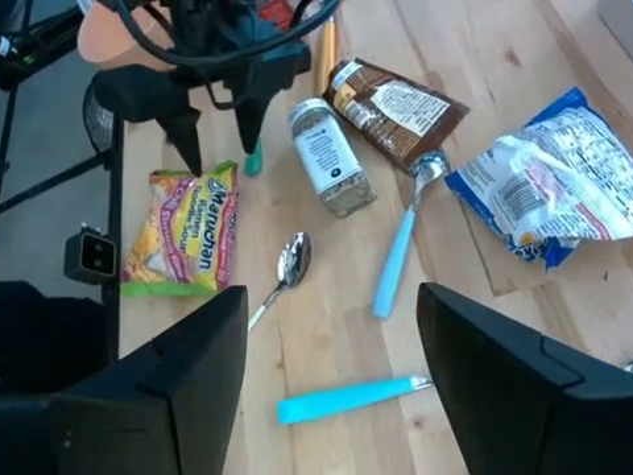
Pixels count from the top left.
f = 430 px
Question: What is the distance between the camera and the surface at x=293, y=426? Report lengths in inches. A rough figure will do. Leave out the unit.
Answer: 14

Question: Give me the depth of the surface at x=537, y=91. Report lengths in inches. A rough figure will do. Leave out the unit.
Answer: 14

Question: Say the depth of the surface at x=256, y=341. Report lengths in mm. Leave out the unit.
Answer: 384

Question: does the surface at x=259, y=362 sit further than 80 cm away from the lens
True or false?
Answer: false

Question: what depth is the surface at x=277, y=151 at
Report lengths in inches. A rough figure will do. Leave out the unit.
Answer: 18

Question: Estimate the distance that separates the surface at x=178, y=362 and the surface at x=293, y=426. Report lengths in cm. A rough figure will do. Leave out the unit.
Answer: 31

